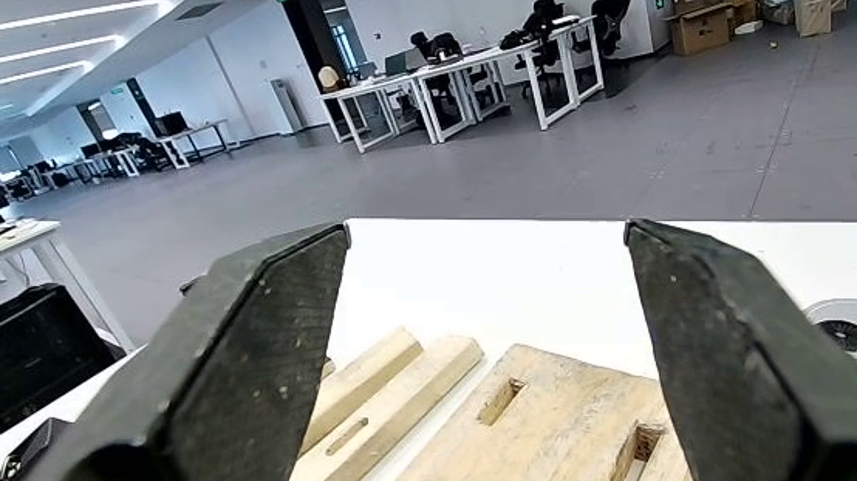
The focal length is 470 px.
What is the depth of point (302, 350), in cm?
7.8
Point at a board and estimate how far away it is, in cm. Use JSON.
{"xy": [345, 455], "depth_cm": 30.1}
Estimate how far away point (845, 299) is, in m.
0.31
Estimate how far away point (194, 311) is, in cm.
6.1
